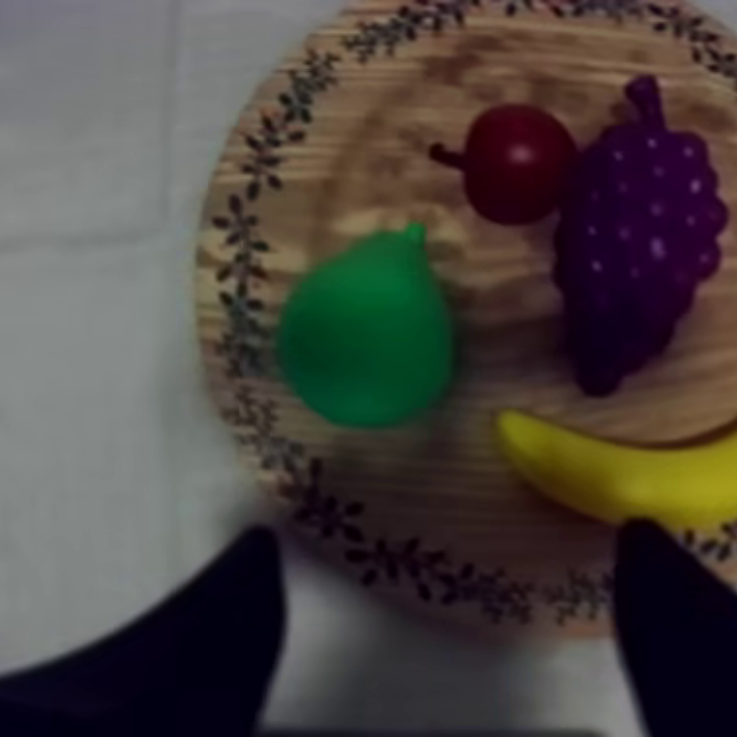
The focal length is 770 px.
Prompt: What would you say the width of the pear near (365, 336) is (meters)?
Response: about 0.062 meters

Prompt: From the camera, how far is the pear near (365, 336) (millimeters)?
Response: about 255 millimeters

